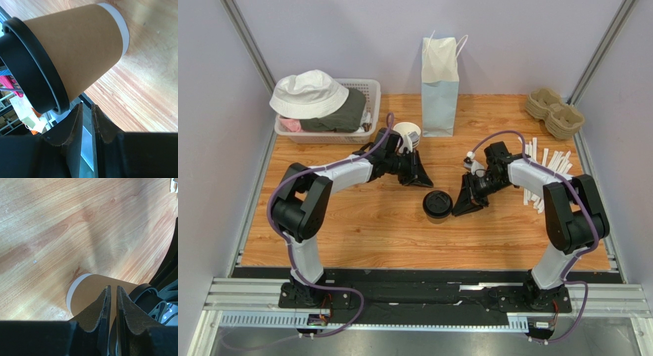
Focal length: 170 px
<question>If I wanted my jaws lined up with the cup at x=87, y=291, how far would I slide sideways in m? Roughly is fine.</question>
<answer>0.03m to the left.</answer>
